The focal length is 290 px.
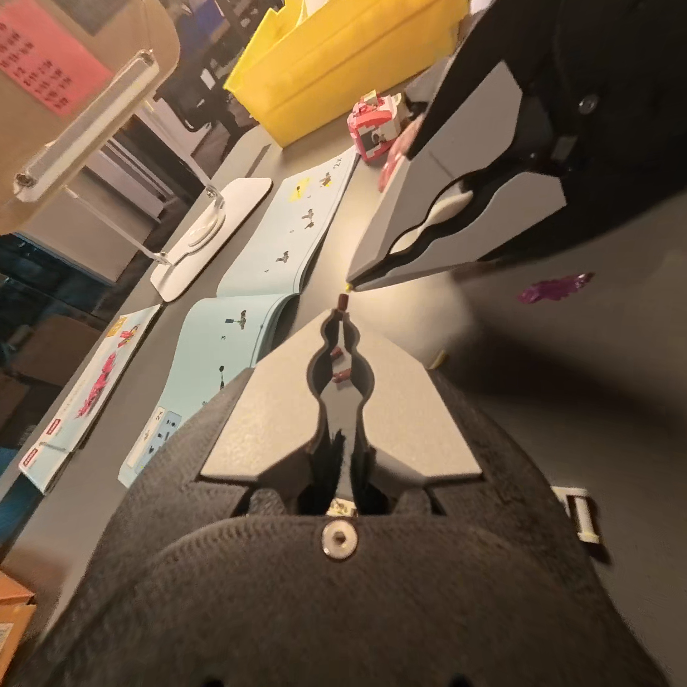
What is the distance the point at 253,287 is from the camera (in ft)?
0.943

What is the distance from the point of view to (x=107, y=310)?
117.59 inches

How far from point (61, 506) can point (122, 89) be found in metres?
0.438

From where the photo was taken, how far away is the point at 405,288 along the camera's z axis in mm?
193

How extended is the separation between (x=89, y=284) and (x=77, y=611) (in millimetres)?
4402

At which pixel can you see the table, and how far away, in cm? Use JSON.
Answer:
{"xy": [427, 316], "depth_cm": 17.5}

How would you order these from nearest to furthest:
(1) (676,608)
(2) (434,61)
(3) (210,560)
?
(3) (210,560), (1) (676,608), (2) (434,61)

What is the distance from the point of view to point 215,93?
2221 millimetres

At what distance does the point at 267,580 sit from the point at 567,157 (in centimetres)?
16.8

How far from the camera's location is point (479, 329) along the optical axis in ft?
0.506

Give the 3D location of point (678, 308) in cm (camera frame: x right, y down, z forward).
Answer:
(13.5, -1.4, 11.6)

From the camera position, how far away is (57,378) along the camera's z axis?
2.112 meters

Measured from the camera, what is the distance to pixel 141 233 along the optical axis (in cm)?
352.3

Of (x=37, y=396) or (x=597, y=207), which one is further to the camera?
(x=37, y=396)

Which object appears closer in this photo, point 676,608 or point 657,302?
point 676,608

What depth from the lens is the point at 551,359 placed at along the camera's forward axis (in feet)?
0.427

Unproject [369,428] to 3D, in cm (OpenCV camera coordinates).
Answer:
(0.7, 2.2, 7.5)

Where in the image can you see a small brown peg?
(342, 302)

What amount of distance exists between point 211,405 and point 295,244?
23.7 centimetres
